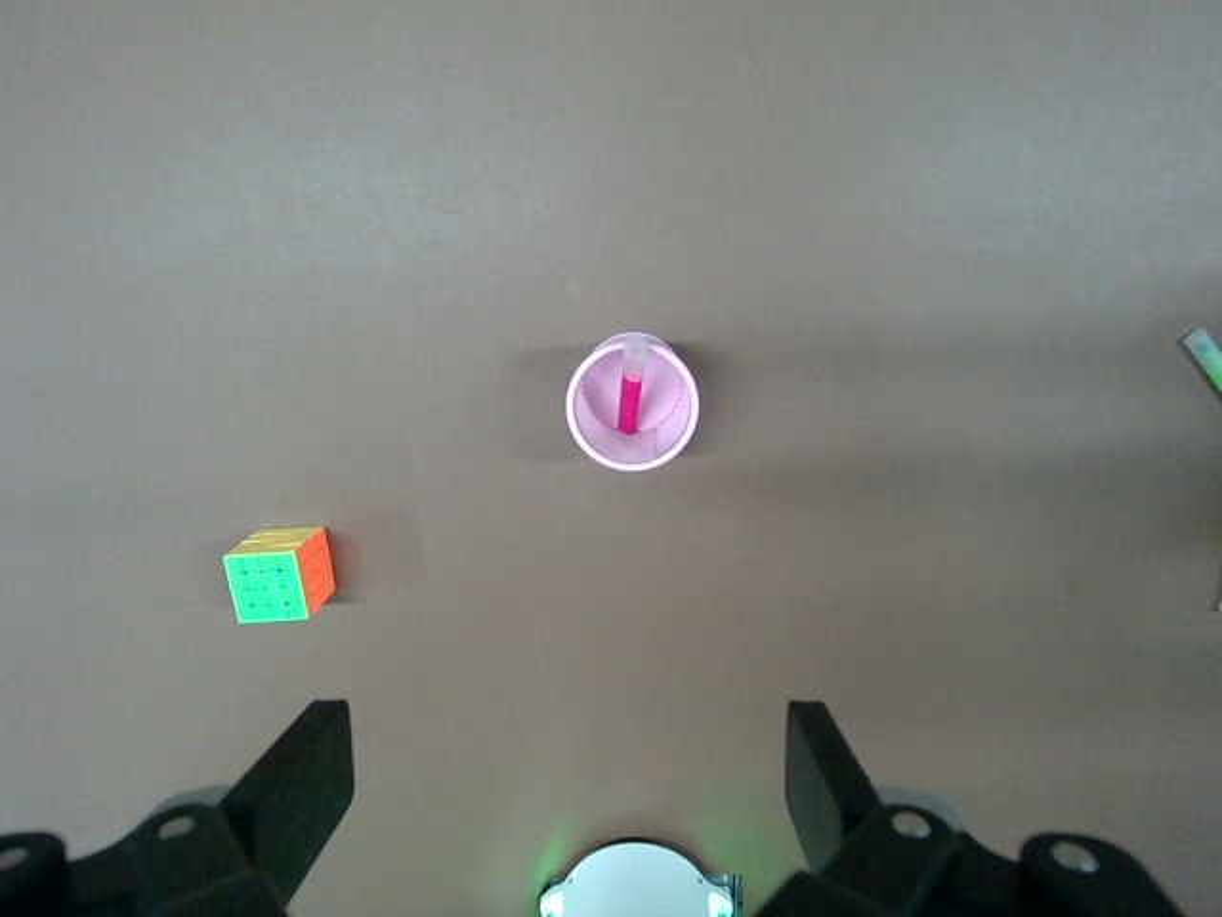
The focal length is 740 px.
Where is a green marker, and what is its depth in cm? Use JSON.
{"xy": [1194, 339], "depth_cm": 57.6}
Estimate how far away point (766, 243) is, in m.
0.57
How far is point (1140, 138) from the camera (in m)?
0.54
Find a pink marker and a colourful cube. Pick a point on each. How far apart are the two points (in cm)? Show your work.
Pink marker: at (634, 348), depth ≈ 48.8 cm
Colourful cube: at (281, 577), depth ≈ 58.9 cm
Gap across the image ≈ 32.5 cm
Depth gap = 58.9 - 48.8 = 10.1 cm
Total distance = √(gap across the image² + depth gap²) = √(32.5² + 10.1²) = 34.0 cm
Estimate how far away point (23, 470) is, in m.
0.63
